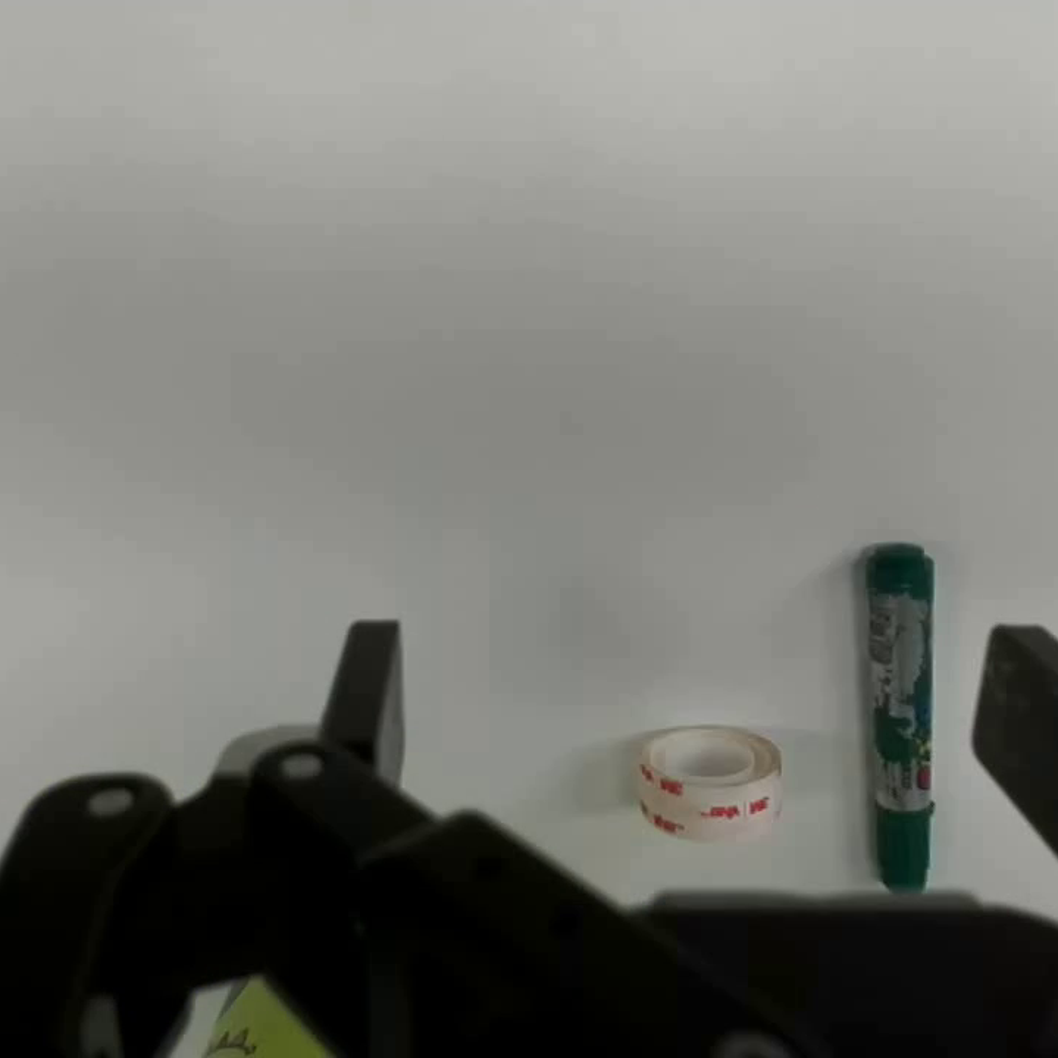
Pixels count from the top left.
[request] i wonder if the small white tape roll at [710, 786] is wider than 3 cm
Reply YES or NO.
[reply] YES
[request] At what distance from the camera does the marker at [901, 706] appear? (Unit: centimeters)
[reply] Around 33.5 cm.
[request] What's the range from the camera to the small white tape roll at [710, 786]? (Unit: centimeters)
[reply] Roughly 31.9 cm from the viewpoint.
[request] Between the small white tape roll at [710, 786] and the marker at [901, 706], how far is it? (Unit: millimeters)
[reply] Looks like 68 mm.
